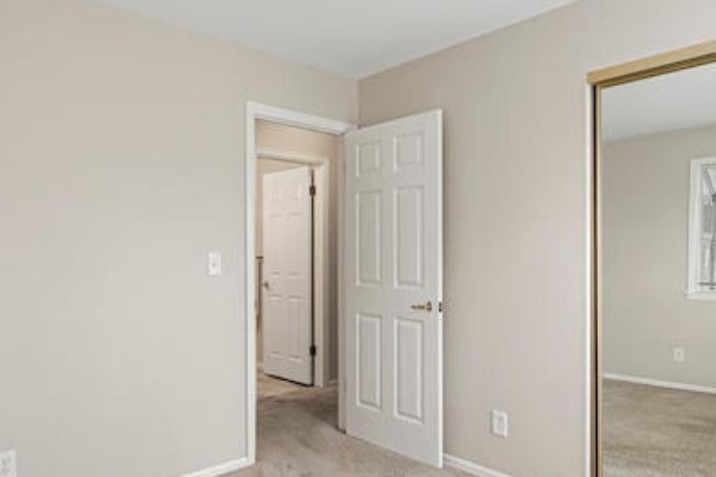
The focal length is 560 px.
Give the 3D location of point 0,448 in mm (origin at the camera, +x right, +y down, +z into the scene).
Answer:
(-1531, 901, 2259)

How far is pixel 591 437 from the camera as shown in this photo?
105 inches

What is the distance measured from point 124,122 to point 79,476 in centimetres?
170

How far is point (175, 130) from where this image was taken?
9.54 feet

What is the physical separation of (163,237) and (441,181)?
160 cm

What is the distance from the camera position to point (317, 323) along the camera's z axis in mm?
5020

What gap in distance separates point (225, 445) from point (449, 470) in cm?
127

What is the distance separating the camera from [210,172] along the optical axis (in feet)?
10.0

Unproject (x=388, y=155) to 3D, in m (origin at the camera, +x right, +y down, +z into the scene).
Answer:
(0.18, -0.51, 3.47)

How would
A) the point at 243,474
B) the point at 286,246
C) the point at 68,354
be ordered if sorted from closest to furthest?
1. the point at 68,354
2. the point at 243,474
3. the point at 286,246

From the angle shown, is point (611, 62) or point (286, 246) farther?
point (286, 246)

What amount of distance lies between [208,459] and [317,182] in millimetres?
2714

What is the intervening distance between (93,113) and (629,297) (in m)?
2.64

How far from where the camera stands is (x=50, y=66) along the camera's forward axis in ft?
8.12

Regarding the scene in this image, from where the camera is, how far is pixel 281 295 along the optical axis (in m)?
5.35

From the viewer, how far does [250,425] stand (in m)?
3.18

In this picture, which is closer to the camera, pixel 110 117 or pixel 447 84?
pixel 110 117

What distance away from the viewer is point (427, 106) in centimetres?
345

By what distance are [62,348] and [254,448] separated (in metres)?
1.27

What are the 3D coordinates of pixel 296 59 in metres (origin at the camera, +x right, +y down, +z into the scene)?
(-0.39, -1.11, 3.48)

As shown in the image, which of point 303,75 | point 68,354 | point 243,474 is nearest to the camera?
point 68,354

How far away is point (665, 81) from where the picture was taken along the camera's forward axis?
255 centimetres

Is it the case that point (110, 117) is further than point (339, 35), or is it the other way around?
point (339, 35)
